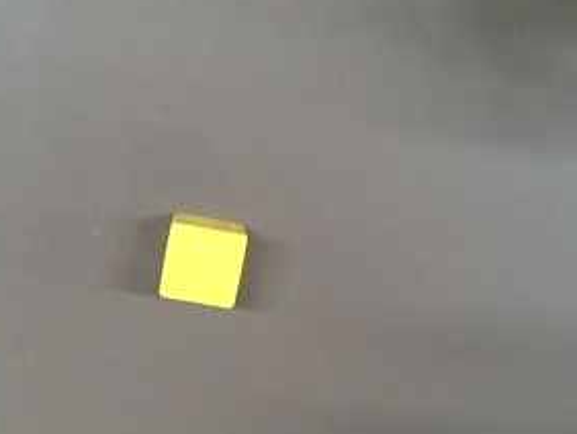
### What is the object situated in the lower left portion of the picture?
It is a yellow, cube-like block with slightly rounded corners.

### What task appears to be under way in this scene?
The robot may be preparing to pick up a small yellow block, although no grasp is visible yet.

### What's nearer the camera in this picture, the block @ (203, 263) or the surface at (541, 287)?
That's the block @ (203, 263).

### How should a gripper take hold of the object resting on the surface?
It should align its jaws with two opposite side faces and close on them gently.

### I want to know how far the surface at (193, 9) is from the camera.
52.4 centimeters.

